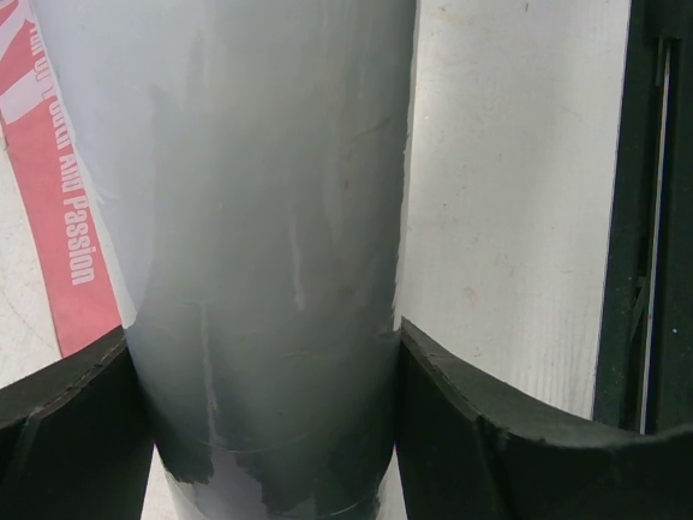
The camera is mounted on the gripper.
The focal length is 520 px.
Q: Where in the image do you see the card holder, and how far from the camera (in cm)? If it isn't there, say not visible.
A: not visible
Q: Could you check if the long white tube at (x=266, y=185) is closer to the camera than 4 cm? If it isn't there, say not visible.
A: no
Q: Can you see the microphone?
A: no
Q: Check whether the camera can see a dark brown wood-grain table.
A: no
